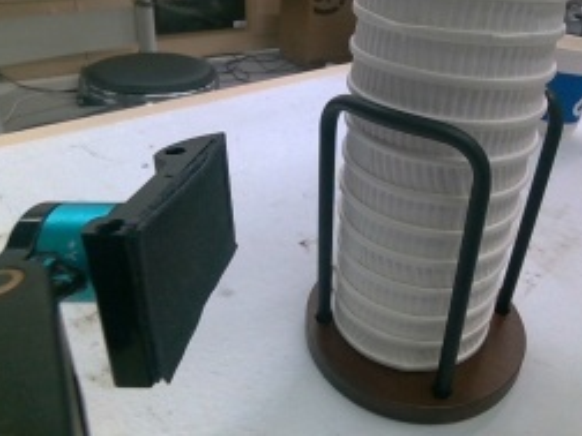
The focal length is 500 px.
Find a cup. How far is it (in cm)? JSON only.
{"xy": [580, 51], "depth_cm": 45.8}
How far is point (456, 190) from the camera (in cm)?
17.4
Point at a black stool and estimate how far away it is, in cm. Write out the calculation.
Position in the image: (135, 79)
Endpoints: (79, 87), (214, 67)
Size in the image = sqrt((214 - 79)^2 + (87 - 67)^2) = 136 px
True size: about 31.6 cm
Depth = focal length * true size / size in the image = 500 * 31.6 / 136 = 116.2 cm
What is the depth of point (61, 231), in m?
0.079
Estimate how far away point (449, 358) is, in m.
0.194
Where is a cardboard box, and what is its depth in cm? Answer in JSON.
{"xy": [317, 21], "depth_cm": 267.3}
